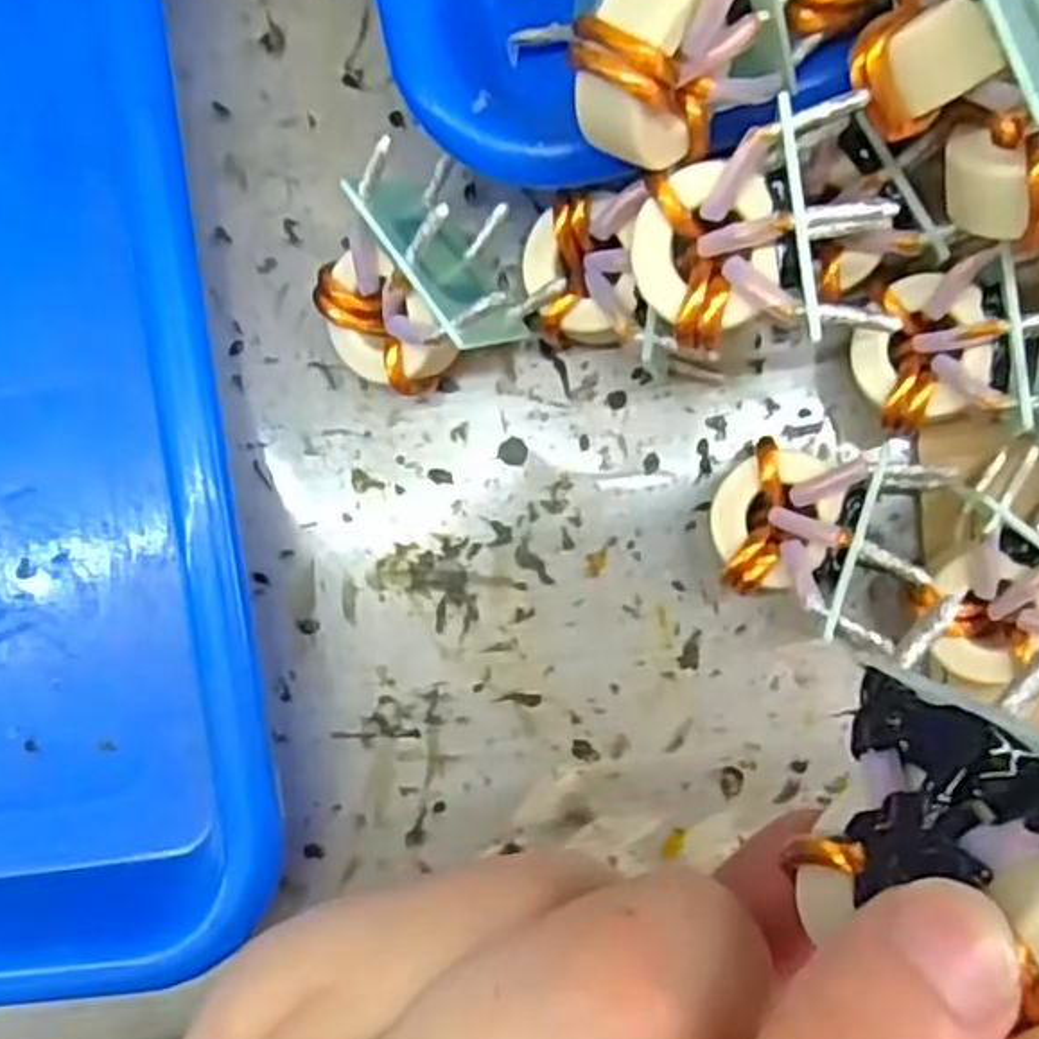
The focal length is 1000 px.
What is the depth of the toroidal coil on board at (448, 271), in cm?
19.9
